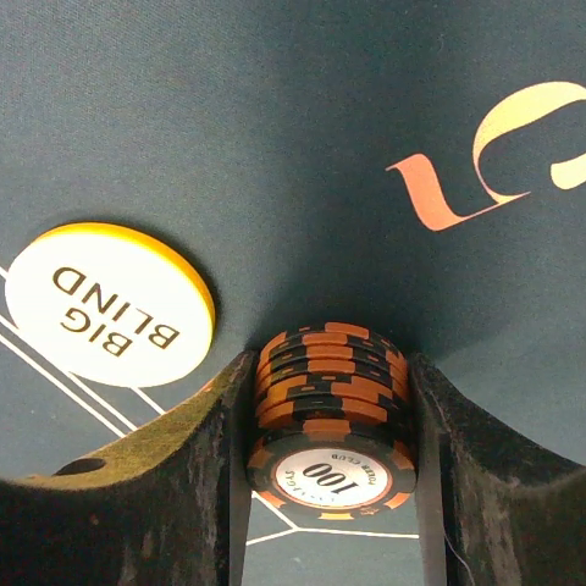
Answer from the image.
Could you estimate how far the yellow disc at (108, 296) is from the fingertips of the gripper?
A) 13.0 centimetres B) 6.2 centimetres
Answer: B)
